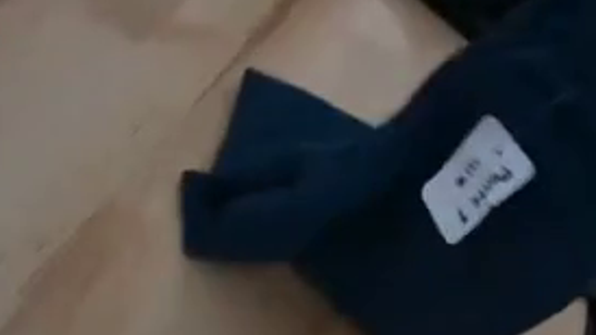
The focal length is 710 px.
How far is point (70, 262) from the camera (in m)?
0.341
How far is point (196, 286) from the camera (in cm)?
37.6
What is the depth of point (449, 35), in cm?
64.5
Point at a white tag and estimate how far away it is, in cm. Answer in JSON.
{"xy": [488, 168], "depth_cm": 30.7}
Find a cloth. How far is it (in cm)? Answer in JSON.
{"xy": [590, 77], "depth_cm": 27.9}
